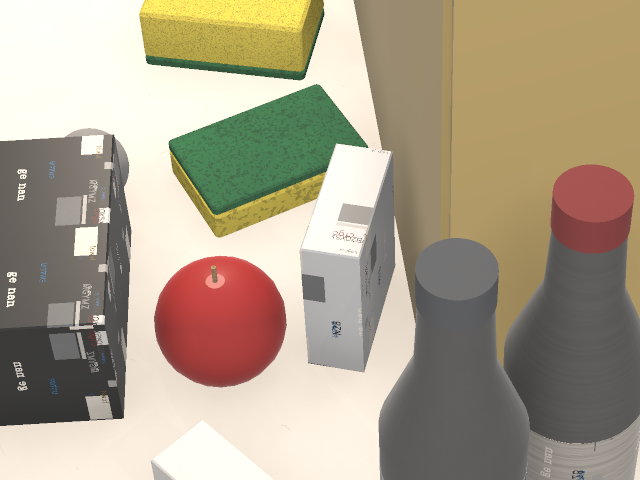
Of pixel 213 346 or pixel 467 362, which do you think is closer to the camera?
pixel 467 362

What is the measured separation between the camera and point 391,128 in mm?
936

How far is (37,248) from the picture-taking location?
868mm

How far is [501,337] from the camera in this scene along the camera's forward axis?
80.7cm

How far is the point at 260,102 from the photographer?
104.2 centimetres

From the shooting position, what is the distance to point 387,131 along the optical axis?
3.157ft

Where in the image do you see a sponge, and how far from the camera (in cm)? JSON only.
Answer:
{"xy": [261, 159], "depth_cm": 97.4}

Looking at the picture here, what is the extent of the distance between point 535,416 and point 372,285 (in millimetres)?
181

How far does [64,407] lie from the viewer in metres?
0.880

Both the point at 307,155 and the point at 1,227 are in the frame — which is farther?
the point at 307,155

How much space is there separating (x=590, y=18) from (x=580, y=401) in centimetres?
15.2

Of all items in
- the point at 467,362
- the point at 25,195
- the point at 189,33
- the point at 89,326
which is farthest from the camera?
the point at 189,33

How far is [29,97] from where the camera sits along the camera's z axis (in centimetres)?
105.3

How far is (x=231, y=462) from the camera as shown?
2.698ft

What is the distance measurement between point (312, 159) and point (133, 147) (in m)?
0.114

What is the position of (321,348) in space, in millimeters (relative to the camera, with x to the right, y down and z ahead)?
(1, 55, 895)

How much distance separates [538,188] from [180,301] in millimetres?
210

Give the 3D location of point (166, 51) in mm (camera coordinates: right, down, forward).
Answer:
(-91, -112, 1056)
